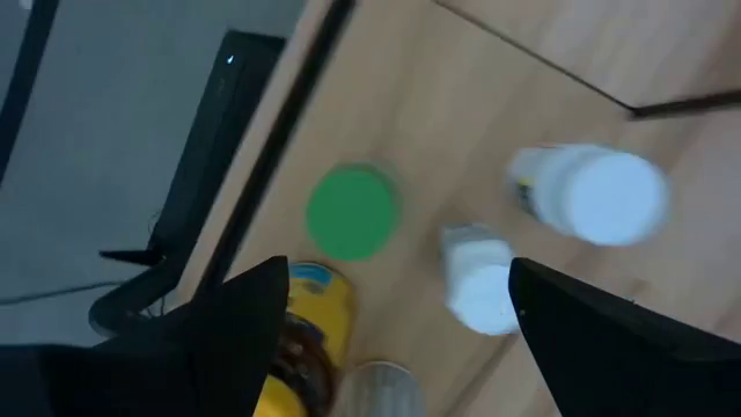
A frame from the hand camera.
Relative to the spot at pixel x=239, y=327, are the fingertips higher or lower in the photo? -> higher
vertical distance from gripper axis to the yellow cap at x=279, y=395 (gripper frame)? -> down 76 mm
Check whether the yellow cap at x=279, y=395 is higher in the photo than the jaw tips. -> no
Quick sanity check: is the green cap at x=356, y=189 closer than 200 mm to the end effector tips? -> yes
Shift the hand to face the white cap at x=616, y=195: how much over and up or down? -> right 97 mm, up 7 mm
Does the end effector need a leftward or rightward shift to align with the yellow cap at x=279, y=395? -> left
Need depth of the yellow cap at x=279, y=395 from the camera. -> 163 mm
